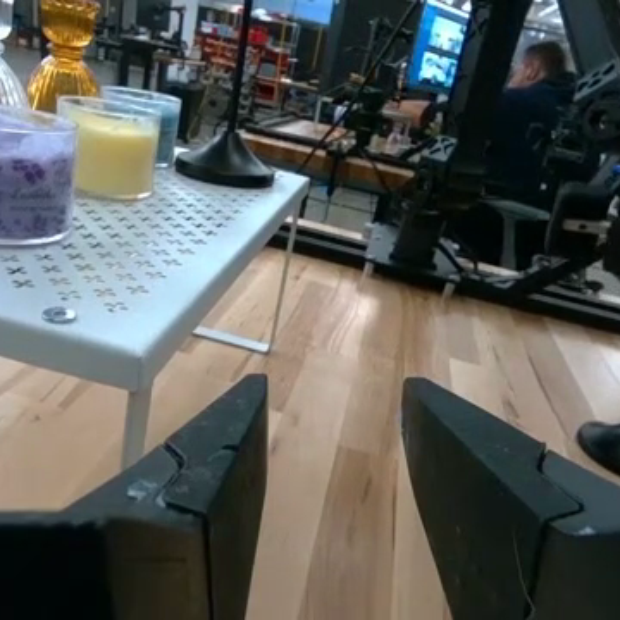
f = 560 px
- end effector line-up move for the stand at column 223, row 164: 0.06m to the left, 0.02m up
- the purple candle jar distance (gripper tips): 0.17m
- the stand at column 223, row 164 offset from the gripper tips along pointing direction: 0.30m
